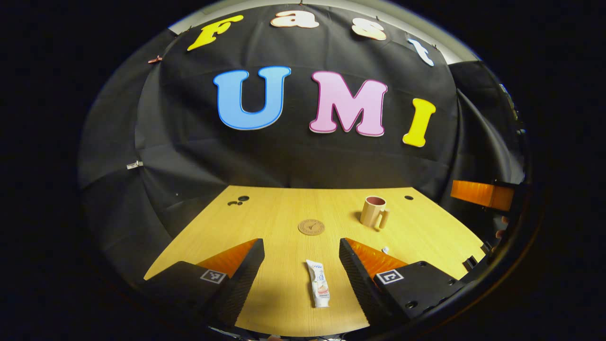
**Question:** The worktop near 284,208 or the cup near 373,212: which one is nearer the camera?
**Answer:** That's the cup.

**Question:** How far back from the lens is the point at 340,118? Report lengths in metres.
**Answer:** 0.596 metres from the camera.

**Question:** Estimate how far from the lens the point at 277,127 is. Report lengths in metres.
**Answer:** 0.611 metres.

